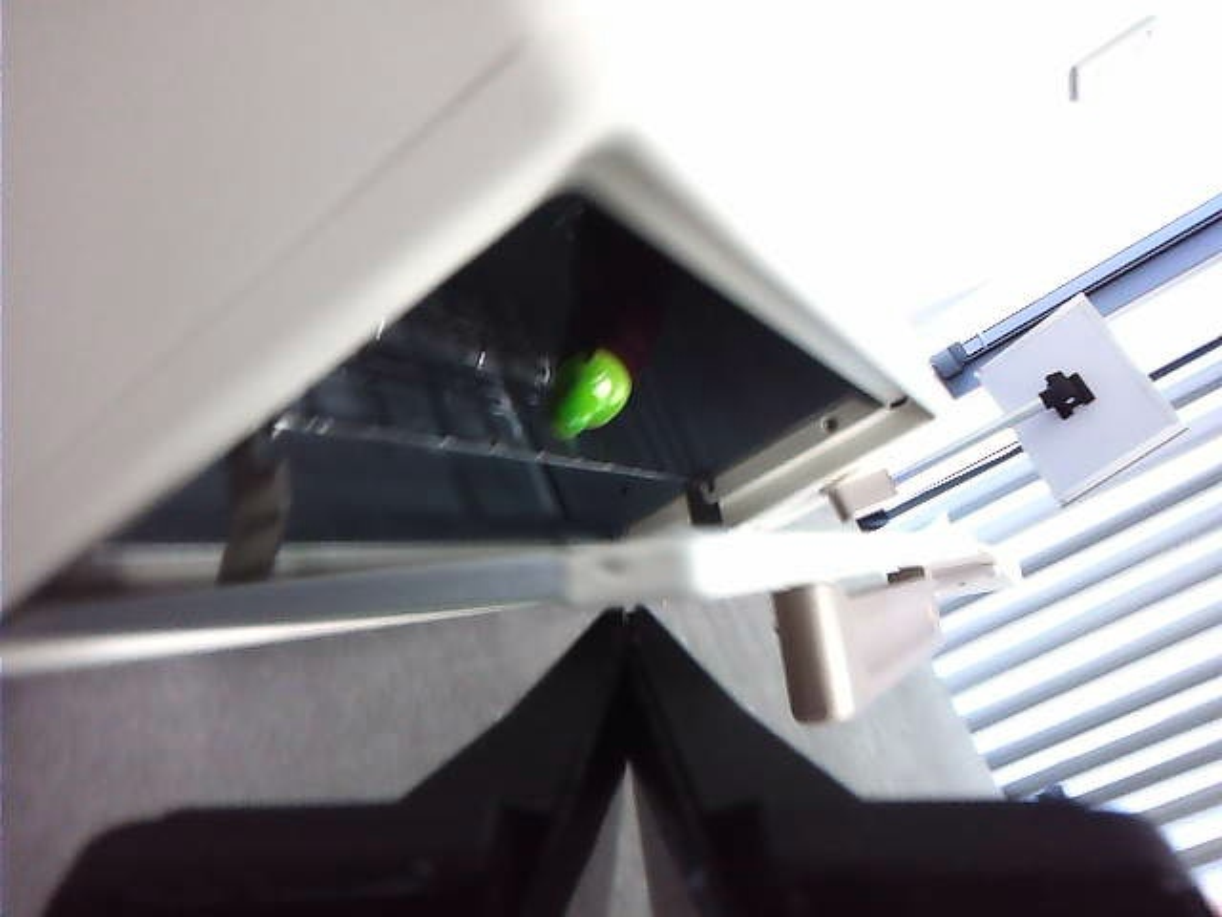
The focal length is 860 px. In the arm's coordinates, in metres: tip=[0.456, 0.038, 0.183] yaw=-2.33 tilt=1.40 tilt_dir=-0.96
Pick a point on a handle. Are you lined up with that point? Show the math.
Handle: pixel (842, 640)
Going straight down, the gripper lands at: (632, 667)
Error right in the image ≈ 0.059 m
Error up in the image ≈ 0.041 m
Image right, in the arm's axes = (cos(yaw), sin(yaw)) = (cos(-2.33), sin(-2.33)) = (-0.688, -0.725)
Image up, in the arm's axes = (-sin(yaw), cos(yaw)) = (0.725, -0.688)
Move = error right × image right + error up × image up = 0.059 × (-0.688, -0.725) + 0.041 × (0.725, -0.688) = (-0.011, -0.071) m
Goal = tip + move = (0.456, 0.038) + (-0.011, -0.071) = (0.445, -0.033) m
Distance to move = √((-0.011)² + (-0.071)²) = 0.072 m
Lined up (within 0.02 m)? 0.072 ≥ 0.02, so no
